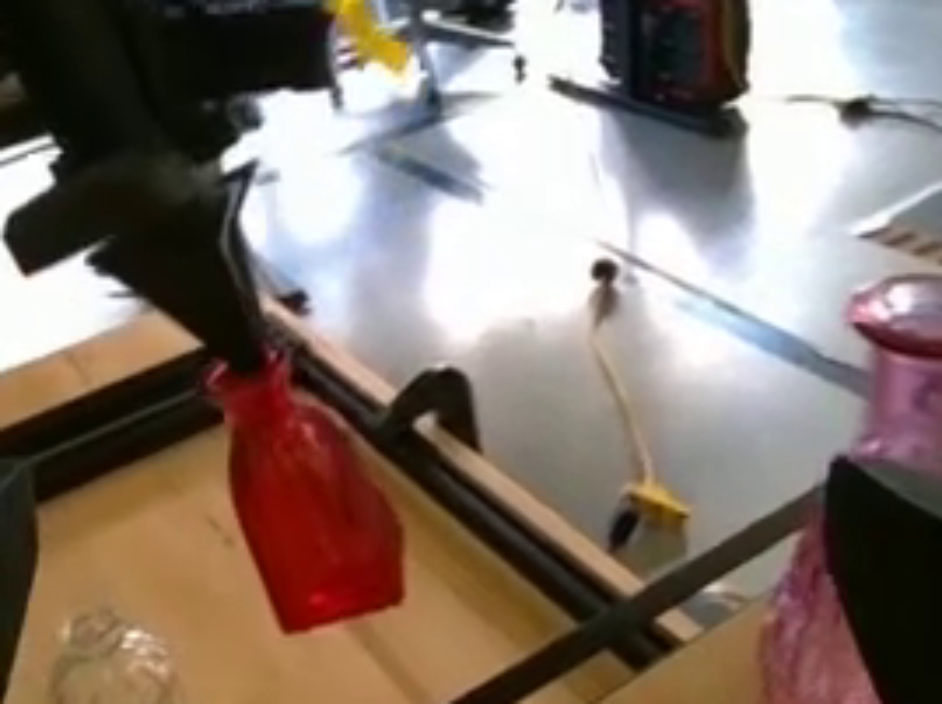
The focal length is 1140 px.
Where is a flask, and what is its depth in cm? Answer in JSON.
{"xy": [320, 523], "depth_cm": 43.0}
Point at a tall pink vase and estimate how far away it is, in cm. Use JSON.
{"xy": [926, 320], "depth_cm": 25.5}
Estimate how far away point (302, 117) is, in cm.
384.4
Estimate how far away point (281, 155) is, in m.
3.560
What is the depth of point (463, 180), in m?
3.193
